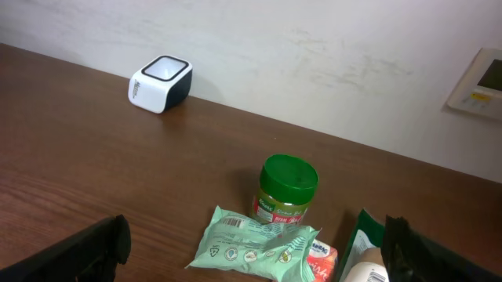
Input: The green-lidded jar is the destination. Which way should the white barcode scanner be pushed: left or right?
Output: right
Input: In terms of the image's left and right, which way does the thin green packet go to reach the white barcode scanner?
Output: left
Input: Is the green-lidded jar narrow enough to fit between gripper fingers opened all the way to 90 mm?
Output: yes
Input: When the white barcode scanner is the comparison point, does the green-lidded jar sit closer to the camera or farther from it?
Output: closer
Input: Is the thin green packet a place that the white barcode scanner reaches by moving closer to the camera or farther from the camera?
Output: closer
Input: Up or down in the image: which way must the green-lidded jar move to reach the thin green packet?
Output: down
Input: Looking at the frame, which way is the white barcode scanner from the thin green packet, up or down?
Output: up
